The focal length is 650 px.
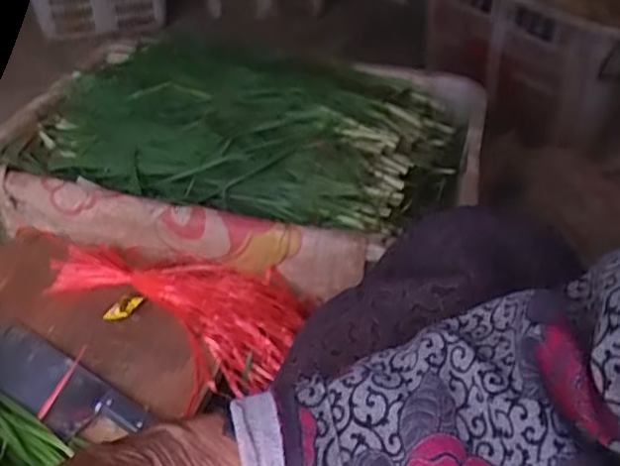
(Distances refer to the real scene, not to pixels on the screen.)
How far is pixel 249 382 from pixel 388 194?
0.290 meters

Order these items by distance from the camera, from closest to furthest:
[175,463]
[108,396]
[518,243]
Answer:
1. [175,463]
2. [518,243]
3. [108,396]

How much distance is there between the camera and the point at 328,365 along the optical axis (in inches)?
18.81

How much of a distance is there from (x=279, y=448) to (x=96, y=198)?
1.942 ft

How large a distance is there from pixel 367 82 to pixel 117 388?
0.732 metres

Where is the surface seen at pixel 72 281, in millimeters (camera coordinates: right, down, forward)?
(-293, 59, 802)

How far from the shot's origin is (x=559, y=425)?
1.016 feet

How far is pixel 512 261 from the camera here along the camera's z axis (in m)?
0.519

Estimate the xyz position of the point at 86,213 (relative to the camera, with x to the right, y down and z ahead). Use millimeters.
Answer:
(-289, -25, 840)

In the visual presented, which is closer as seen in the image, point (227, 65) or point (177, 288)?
point (177, 288)

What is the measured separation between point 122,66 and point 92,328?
1.354ft

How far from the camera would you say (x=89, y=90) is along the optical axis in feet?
3.045

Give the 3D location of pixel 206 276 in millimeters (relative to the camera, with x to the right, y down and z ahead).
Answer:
(-127, 53, 800)

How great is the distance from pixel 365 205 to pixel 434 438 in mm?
523

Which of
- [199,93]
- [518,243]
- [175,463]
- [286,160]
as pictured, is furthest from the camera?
[199,93]

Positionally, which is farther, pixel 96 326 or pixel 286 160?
pixel 286 160

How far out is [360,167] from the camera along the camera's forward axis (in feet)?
2.793

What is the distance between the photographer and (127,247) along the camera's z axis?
2.805ft

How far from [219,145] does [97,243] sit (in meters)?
0.209

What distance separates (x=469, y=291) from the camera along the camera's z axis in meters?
0.470

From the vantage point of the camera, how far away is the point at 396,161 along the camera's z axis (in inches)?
34.44

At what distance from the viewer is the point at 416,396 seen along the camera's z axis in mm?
330

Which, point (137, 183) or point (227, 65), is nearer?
point (137, 183)
